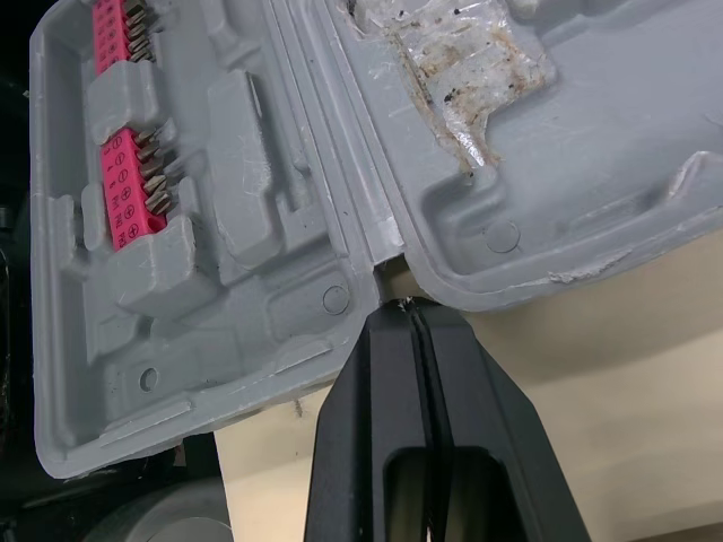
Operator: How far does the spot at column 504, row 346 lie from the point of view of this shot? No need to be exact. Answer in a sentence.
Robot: The range from the camera to the spot at column 504, row 346 is 4 inches.
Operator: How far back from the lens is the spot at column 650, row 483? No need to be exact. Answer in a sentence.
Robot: Along the camera's viewing axis, the spot at column 650, row 483 is 4 inches out.
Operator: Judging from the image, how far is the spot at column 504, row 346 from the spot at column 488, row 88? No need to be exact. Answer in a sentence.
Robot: The distance separating the spot at column 504, row 346 and the spot at column 488, row 88 is roughly 3 inches.
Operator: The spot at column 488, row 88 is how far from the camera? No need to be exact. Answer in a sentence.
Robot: The camera is separated from the spot at column 488, row 88 by 5 inches.
